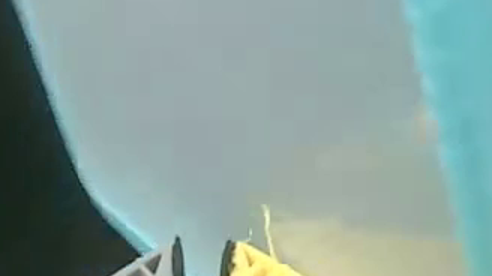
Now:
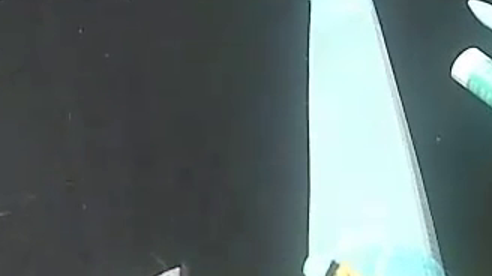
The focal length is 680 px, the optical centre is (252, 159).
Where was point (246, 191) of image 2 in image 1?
[68, 240]
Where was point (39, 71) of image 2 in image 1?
out of view
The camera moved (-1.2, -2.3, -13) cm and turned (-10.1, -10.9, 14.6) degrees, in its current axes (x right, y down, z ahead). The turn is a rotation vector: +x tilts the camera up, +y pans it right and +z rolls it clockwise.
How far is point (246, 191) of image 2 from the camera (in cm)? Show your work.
Same point in image 1: (68, 240)
Lens distortion: small
Corrected for the turn = (68, 240) rotated by (10.1, 10.9, -14.6) degrees = (212, 146)
Shift in y = 146 - 191 = -45 px
Pixels from centre = 146 - 159 = -13 px
Depth = (focal length * move down - pixels from centre * move ahead) / shift = (680 * (-2.3) - (-13) * (-13)) / (-45) = (-1564 - 169) / (-45) = -1733 / (-45) = 38.5 cm
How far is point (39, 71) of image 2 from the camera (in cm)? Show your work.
Same point in image 1: out of view, so can't triangulate
Depth ~ 49.2 cm
